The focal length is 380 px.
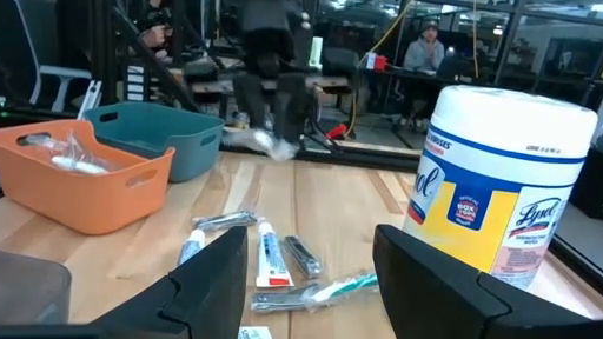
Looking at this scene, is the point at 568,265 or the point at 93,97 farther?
the point at 93,97

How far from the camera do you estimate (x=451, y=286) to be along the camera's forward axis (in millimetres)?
69

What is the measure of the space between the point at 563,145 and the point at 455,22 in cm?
435.5

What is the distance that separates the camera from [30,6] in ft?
7.182

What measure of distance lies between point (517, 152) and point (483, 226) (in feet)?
0.178

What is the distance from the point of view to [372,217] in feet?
1.804

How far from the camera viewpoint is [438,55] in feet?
12.725

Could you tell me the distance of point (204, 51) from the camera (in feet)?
6.700

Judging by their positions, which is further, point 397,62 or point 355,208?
point 397,62

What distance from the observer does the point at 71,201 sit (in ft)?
1.266

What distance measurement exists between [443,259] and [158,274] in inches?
13.27

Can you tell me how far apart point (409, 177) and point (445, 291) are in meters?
0.701

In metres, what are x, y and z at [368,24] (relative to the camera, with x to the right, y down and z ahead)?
(0.697, -1.537, 4.139)

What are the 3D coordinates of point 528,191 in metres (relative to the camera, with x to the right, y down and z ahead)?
(0.147, 0.014, 0.254)

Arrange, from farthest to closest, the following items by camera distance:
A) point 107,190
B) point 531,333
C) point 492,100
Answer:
point 107,190 > point 492,100 > point 531,333

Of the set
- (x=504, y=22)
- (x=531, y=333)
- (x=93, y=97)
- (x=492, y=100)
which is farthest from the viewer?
(x=504, y=22)

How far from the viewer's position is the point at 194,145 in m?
0.554

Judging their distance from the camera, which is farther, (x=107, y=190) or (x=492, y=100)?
(x=107, y=190)

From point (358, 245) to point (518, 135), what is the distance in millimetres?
261

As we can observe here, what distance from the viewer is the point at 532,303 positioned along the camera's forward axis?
0.064 meters

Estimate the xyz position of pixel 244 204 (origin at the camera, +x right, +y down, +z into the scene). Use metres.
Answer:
(-0.082, 0.049, 0.536)

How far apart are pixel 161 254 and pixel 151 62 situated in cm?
48.3

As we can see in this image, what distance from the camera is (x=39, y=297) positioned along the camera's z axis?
206 millimetres
